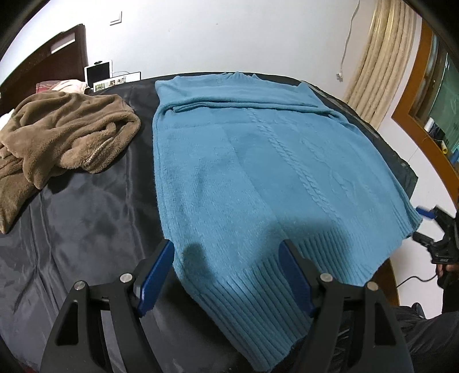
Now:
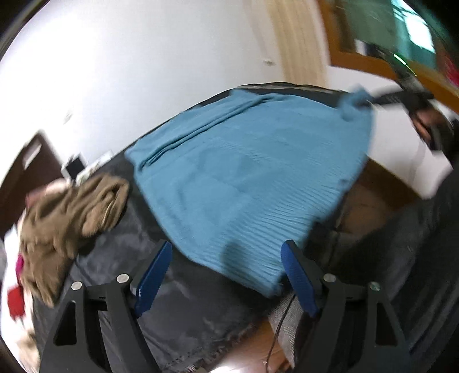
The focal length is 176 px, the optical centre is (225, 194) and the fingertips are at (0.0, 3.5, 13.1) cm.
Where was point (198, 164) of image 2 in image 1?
[236, 148]
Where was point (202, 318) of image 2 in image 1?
[172, 359]
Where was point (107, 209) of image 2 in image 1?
[100, 146]
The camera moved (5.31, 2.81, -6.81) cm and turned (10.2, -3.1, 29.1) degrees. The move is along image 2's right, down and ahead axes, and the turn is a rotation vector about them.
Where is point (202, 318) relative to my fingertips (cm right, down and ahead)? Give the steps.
Match in image 1: (172, 359)
Lens distortion: too large to triangulate
Depth by eye ≈ 12.8 cm
Right of the camera ≈ -2.1 cm
Down from the camera ≈ 11.1 cm
Offset = (right, down, depth) − fingertips = (-2.1, 11.1, 12.8) − (0.0, 3.5, 13.1) = (-2.1, 7.6, -0.3) cm
If I closed now, would that point be between the fingertips? no
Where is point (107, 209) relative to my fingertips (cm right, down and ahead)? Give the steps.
Match in image 1: (100, 146)
Lens distortion: large, but it mostly cancels out here
Without the rotation = (100, 146) rotated by (-10.2, 3.1, -29.1) degrees = (114, 240)
Parallax in y = 240 − 209 = 31 px
Pixels from centre = 240 − 194 = 46 px
Depth = (focal length × move down − pixels from centre × move ahead) ÷ parallax = (176 × 2.81 − 46 × (-6.81)) ÷ 31 = (494.56 − (-313.26)) ÷ 31 = 807.82 ÷ 31 = 26.1 cm
Right of the camera ≈ -21.0 cm
Down from the camera ≈ 2.7 cm
Offset = (right, down, depth) − fingertips = (-21.0, 2.7, 26.1) − (0.0, 3.5, 13.1) = (-21.0, -0.8, 13.0) cm
If I closed now, would that point be between the fingertips? no
